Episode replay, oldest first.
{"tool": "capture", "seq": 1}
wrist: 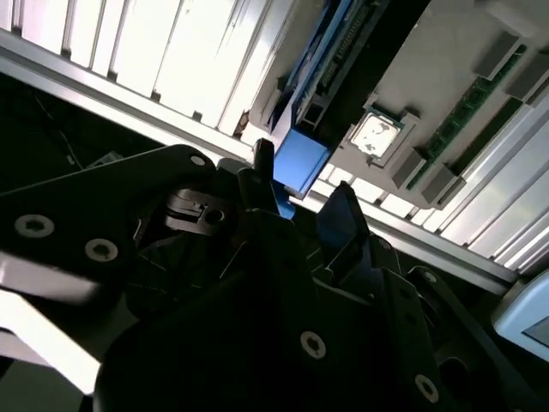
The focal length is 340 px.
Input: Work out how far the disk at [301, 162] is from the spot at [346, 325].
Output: Roughly 3.5 inches
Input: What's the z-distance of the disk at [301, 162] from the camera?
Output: Roughly 6.2 inches
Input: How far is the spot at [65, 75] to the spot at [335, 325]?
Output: Roughly 12.7 inches
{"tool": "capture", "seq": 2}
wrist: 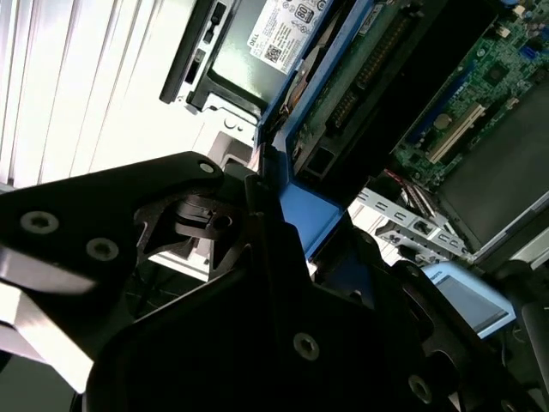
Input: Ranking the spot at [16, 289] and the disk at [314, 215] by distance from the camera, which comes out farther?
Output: The disk at [314, 215]
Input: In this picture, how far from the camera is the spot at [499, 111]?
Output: Roughly 16.2 inches
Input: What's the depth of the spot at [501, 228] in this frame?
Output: Roughly 13.6 inches
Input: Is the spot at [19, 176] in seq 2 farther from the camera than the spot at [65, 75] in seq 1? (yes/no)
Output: Yes
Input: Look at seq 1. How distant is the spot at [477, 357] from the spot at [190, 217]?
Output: Roughly 3.6 inches
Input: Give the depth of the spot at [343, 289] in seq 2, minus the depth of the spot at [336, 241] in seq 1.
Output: -0.9 inches
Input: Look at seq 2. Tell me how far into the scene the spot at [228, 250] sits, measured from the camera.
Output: Roughly 4.4 inches
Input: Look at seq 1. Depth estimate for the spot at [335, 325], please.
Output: Roughly 3.2 inches
